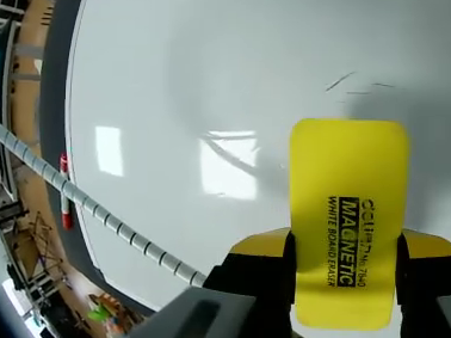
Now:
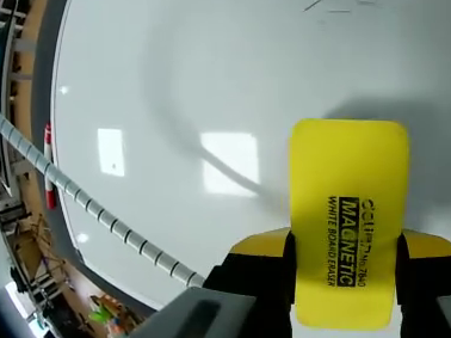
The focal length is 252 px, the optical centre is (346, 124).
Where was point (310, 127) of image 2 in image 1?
moved
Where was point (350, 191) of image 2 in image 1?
moved
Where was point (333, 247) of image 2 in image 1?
moved
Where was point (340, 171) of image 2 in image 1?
moved
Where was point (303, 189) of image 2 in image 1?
moved
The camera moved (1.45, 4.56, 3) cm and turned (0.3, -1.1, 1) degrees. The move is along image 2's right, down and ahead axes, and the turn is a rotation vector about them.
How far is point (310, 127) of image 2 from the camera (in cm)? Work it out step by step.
Match in image 1: it moved, so can't triangulate
Estimated depth ≈ 9.3 cm
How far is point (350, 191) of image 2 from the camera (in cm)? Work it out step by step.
Match in image 1: it moved, so can't triangulate
Estimated depth ≈ 9.1 cm
